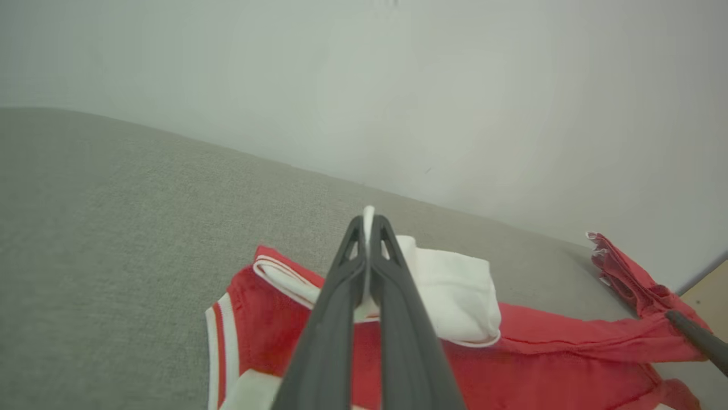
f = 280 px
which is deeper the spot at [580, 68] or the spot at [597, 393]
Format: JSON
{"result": "spot at [580, 68]"}
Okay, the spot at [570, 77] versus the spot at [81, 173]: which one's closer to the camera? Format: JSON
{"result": "spot at [81, 173]"}
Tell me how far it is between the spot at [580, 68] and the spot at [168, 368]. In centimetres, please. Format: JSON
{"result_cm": 73.1}
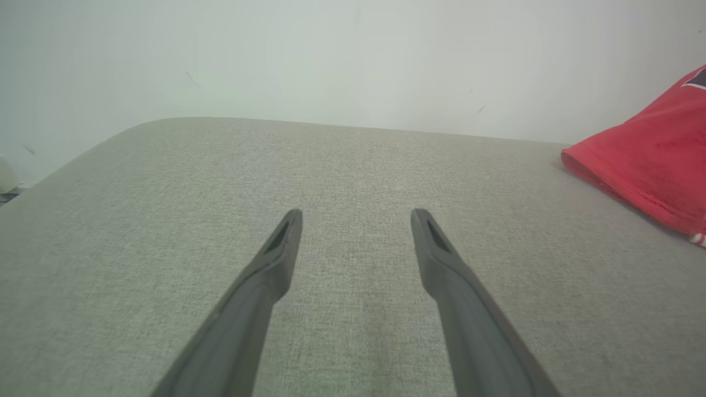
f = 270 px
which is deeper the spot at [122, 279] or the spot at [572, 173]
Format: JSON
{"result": "spot at [572, 173]"}
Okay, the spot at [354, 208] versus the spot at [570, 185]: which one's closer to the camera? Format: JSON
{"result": "spot at [354, 208]"}
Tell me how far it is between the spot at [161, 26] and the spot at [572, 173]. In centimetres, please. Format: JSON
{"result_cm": 69.8}
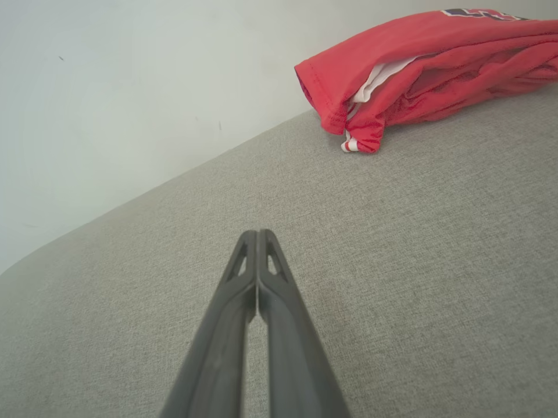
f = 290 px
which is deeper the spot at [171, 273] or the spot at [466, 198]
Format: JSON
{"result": "spot at [171, 273]"}
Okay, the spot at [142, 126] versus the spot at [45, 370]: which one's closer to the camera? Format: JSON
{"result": "spot at [45, 370]"}
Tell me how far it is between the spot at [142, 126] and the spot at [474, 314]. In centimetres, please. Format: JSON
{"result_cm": 63.1}
